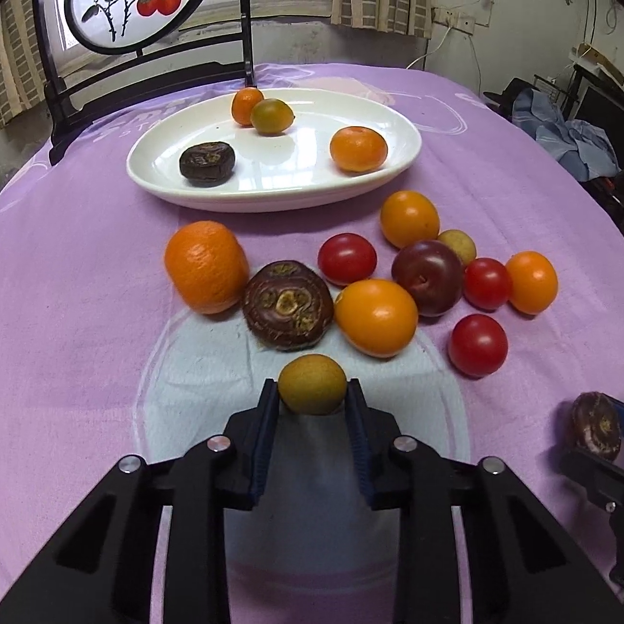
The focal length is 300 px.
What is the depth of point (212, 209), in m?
0.166
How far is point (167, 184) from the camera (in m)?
0.198
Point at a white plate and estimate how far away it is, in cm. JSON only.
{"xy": [162, 158], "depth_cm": 22.2}
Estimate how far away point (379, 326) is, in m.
0.119
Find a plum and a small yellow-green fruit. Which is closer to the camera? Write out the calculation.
Plum: at (428, 277), depth ≈ 12.7 cm
Small yellow-green fruit: at (313, 390), depth ≈ 10.7 cm
Compare the depths: 10.7 < 12.7
Closer: small yellow-green fruit
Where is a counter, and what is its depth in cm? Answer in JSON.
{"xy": [75, 288], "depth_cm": 15.6}
